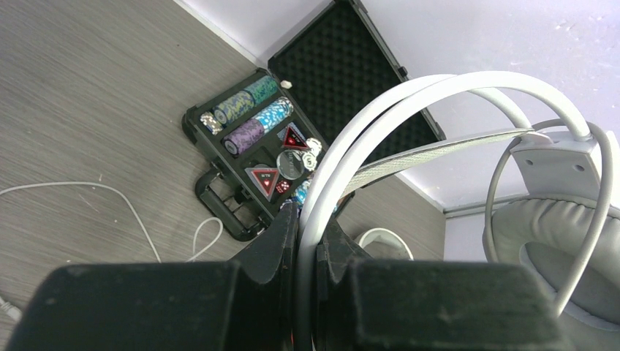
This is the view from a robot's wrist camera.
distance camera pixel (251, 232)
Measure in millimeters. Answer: About 550 mm
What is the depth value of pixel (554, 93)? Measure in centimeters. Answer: About 13 cm
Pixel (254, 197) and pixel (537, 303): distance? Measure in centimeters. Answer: About 53 cm
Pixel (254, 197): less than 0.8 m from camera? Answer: Yep
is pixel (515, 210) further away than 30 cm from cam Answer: Nope
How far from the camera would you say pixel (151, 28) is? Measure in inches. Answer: About 22 in
